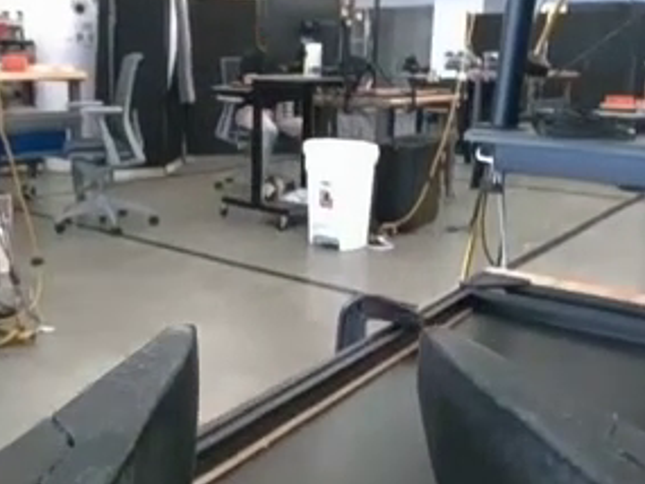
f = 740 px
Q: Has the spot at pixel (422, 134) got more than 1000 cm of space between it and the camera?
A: No.
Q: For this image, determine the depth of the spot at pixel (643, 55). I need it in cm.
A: 414 cm.
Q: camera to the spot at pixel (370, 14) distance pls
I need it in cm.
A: 530 cm.
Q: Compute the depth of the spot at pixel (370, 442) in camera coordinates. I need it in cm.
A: 53 cm.
